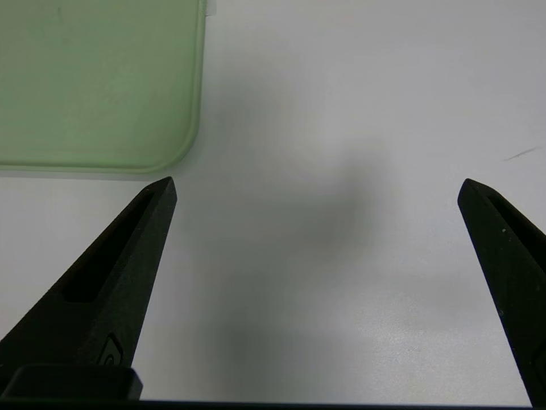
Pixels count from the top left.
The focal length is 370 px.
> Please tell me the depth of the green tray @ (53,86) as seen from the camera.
26 cm.
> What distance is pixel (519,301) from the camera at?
8 cm.
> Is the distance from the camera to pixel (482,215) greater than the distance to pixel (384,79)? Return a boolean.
False
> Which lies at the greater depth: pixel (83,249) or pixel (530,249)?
Pixel (83,249).
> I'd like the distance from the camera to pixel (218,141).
24 cm.
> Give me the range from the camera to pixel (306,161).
23 cm.
